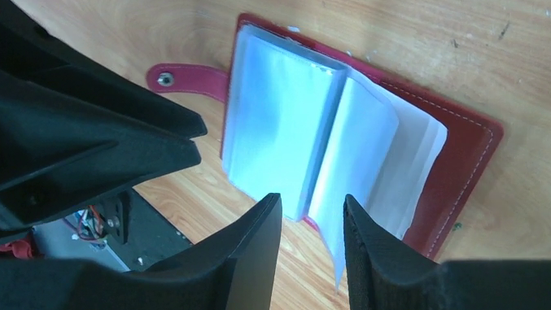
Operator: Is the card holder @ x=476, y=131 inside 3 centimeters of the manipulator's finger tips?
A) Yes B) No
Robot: B) No
